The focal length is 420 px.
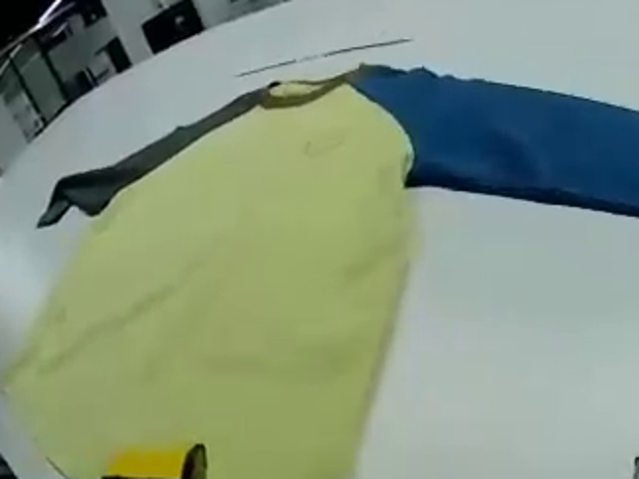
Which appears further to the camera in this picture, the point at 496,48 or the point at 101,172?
the point at 101,172

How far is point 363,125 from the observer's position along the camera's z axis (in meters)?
0.327

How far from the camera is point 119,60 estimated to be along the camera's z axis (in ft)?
10.400

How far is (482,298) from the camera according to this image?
18.2 cm

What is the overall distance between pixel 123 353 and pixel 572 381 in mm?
266

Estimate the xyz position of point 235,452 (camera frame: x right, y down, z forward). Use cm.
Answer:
(-4.3, 9.7, 17.4)

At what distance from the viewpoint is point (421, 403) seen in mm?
159

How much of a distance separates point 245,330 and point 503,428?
0.469ft

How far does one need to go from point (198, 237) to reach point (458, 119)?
21.5 cm

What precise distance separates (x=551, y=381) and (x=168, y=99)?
741 millimetres

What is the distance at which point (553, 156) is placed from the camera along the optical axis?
0.229 meters

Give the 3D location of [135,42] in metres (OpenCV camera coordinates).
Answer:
(-1.567, -1.570, 2.879)

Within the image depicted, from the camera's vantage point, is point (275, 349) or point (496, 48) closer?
point (275, 349)

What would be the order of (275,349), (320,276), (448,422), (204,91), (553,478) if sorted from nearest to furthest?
(553,478)
(448,422)
(275,349)
(320,276)
(204,91)

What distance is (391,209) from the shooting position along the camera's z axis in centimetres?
24.1

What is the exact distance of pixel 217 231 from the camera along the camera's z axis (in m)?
0.303

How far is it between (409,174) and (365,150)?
0.045 metres

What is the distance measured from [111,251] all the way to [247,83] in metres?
0.316

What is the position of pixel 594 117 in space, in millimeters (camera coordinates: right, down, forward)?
(192, -93, 242)

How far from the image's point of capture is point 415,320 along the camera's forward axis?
18.9 cm

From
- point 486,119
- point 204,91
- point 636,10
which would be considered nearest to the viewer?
point 486,119

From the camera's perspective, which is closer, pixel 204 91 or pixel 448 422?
pixel 448 422

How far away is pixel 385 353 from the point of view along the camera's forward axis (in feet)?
0.599
